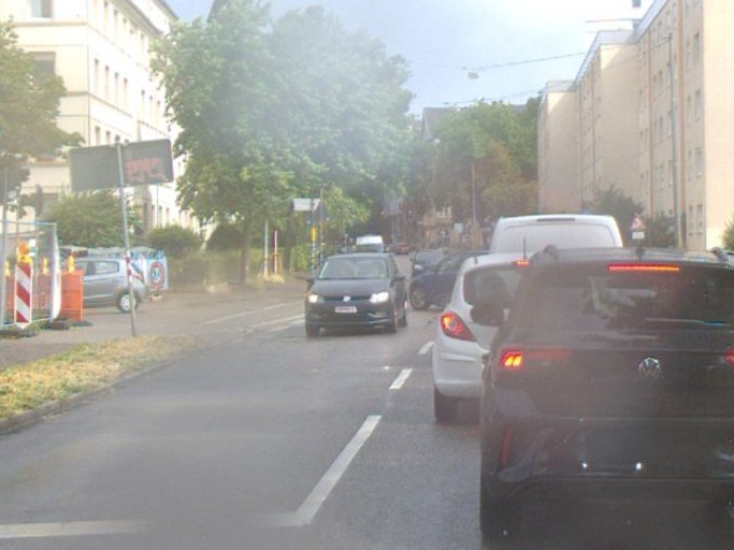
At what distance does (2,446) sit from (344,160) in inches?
2048

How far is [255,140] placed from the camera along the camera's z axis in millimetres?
65837

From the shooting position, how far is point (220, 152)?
220 ft

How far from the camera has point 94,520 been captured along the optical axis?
35.0 ft

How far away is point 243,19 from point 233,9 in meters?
1.31

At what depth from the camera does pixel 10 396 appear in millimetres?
18339

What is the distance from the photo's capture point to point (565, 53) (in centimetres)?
1674

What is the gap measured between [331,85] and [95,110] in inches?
731

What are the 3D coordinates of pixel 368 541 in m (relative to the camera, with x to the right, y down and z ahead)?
(0.01, 1.33, 9.09)

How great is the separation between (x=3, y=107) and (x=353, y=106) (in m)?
19.4

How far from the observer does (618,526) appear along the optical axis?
890 cm

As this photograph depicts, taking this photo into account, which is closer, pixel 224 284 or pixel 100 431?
pixel 100 431

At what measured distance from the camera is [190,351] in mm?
26848

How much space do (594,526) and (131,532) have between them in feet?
9.23

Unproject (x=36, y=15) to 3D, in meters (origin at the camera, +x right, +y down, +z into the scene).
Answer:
(-14.79, -11.14, 79.76)

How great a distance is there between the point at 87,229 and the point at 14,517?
5457 centimetres

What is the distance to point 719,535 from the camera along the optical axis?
29.1ft

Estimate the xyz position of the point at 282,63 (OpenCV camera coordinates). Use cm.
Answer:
(-320, -770, 6680)

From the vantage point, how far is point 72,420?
58.0 feet
